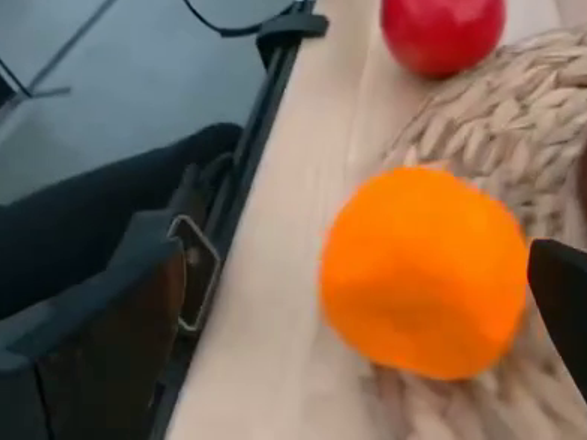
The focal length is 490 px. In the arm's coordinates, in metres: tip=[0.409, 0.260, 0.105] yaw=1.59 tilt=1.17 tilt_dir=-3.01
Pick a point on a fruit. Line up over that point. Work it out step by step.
Fruit: at (427, 252)
Going straight down, the gripper lands at: (413, 414)
Gap right in the image ≈ 0.014 m
Gap up in the image ≈ 0.023 m
Image right, in the arm's axes = (cos(yaw), sin(yaw)) = (cos(1.59), sin(1.59)) = (-0.019, 1.000)
Image up, in the arm's axes = (-sin(yaw), cos(yaw)) = (-1.000, -0.019)
Move = gap right × image right + gap up × image up = 0.014 × (-0.019, 1.000) + 0.023 × (-1.000, -0.019) = (-0.023, 0.014) m
Goal = tip + move = (0.409, 0.260) + (-0.023, 0.014) = (0.386, 0.274) m
Distance to move = √((-0.023)² + 0.014²) = 0.027 m
Already lined up (within 0.02 m)? 0.027 ≥ 0.02, so no
